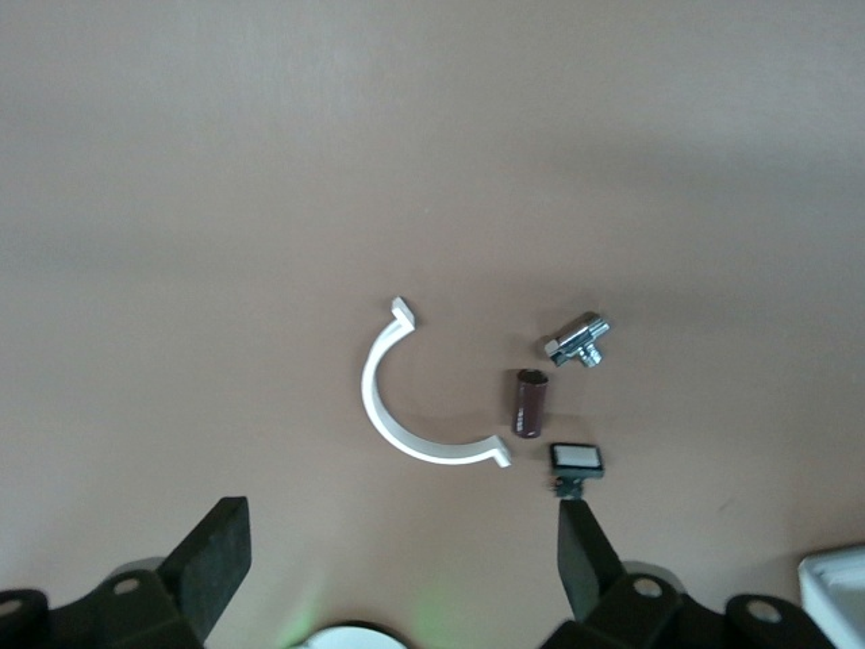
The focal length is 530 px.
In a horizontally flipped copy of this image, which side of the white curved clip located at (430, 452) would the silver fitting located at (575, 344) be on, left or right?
left
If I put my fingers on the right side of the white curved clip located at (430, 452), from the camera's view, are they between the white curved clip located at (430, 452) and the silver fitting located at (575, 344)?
yes
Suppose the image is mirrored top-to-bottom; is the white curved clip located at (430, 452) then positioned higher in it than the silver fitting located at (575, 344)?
yes
